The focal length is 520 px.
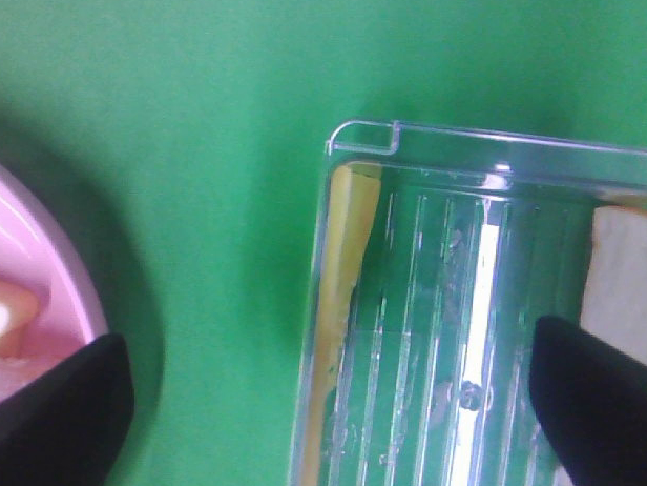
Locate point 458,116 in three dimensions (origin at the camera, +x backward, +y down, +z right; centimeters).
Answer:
(-20.6, -5.0, 5.3)

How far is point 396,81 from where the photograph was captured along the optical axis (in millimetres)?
205

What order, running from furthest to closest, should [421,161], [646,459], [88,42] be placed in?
1. [88,42]
2. [421,161]
3. [646,459]

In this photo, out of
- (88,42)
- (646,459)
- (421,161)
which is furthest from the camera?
(88,42)

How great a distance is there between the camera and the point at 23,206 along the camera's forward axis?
171mm

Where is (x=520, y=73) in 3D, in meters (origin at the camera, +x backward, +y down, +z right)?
(-0.206, -0.067, 0.077)

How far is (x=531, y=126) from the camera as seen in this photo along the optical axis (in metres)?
0.207

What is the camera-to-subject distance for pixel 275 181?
8.12 inches

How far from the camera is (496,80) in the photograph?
0.675 ft

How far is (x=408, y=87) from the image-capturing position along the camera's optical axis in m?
0.205

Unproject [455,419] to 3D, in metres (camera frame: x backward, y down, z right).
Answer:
(-0.212, 0.070, 0.052)

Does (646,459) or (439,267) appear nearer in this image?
(646,459)

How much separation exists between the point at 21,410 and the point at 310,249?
13.2 centimetres

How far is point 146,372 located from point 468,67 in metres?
0.174

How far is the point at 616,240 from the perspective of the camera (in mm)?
185

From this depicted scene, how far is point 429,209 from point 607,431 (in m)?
0.123

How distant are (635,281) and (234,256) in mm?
141

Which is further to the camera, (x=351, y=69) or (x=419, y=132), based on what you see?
(x=351, y=69)

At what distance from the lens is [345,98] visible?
0.205 m

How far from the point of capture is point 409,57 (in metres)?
0.204

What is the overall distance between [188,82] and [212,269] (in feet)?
0.241

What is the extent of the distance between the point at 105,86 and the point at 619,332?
206 mm
